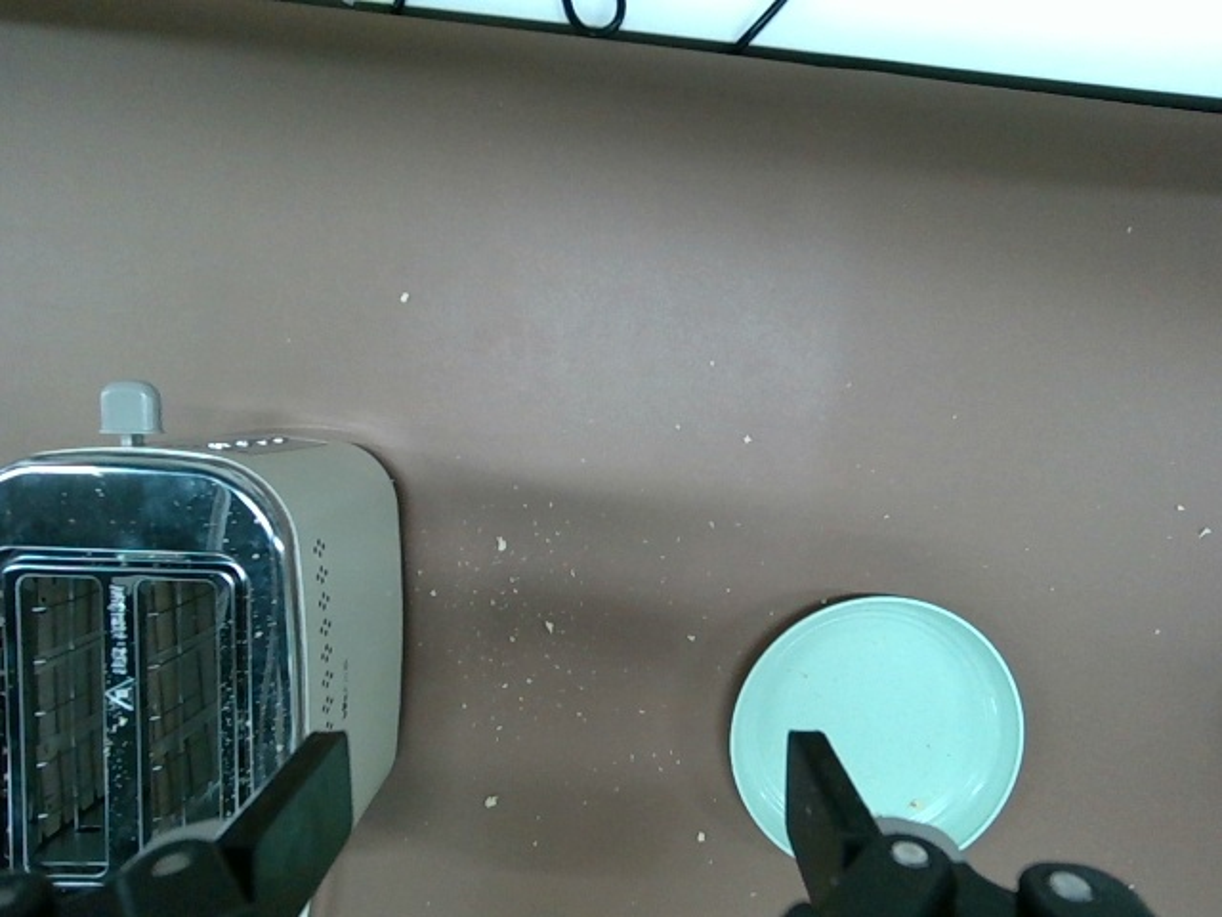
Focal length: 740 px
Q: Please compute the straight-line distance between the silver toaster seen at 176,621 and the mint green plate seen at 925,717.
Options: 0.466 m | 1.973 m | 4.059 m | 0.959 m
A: 0.466 m
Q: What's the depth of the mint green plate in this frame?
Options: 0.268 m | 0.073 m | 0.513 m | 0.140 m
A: 0.513 m
